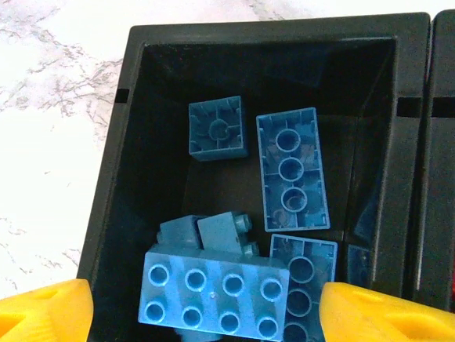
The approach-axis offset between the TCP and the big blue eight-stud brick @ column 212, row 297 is 1.2 in.
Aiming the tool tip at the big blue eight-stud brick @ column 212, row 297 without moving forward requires 0.1 in right and 1.2 in down.
